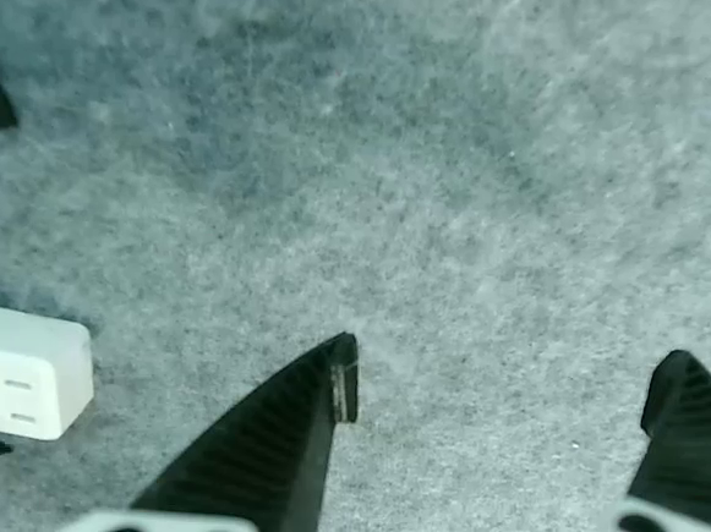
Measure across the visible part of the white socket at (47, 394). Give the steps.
Physical span ~ 3.4 cm
Edge pixels: (47, 317), (47, 440)
Span in the image = 440 - 317 = 123 px
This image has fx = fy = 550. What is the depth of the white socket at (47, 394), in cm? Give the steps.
Depth = focal length * physical span / span in the image = 550 * 3.4 / 123 = 15.2 cm
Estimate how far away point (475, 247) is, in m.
0.149
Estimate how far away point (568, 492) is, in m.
0.188
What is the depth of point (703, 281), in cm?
15.3
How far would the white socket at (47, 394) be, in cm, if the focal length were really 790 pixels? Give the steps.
Depth = focal length * physical span / span in the image = 790 * 3.4 / 123 = 21.8 cm
